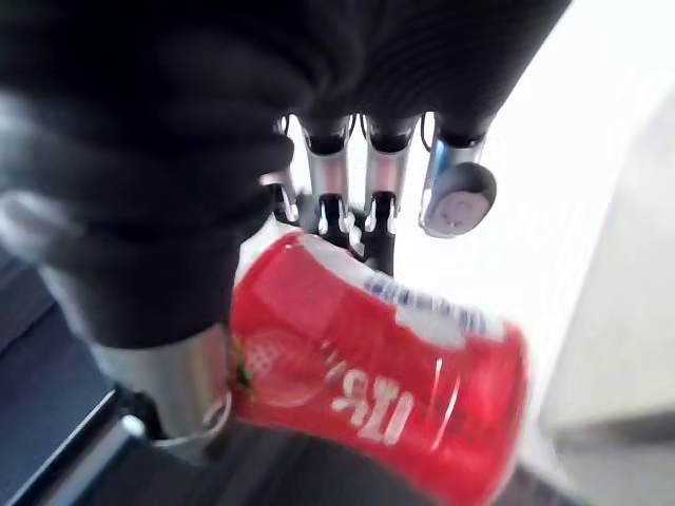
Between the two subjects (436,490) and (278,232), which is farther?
(278,232)

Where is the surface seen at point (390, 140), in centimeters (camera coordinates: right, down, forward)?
(2.4, -4.8, 12.2)

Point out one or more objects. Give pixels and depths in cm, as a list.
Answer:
- red chips can (390,391): 8.9 cm

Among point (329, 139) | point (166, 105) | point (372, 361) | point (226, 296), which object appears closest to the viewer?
point (166, 105)

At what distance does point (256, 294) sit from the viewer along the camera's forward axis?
0.304 ft

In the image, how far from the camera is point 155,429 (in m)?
0.074

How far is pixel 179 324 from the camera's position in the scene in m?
0.064

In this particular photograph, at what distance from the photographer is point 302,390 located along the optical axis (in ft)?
0.284

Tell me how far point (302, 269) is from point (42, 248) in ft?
0.201

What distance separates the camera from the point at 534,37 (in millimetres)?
64

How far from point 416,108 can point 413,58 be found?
0.62 inches

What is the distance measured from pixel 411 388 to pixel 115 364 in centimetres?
7.2

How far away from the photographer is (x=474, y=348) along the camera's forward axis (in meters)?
0.093

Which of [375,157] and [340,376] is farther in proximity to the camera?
[375,157]

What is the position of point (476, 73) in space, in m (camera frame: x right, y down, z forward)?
(0.032, -0.042, 0.070)

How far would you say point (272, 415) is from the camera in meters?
0.085

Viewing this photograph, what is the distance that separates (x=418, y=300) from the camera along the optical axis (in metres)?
0.102

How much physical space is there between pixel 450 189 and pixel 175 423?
107mm
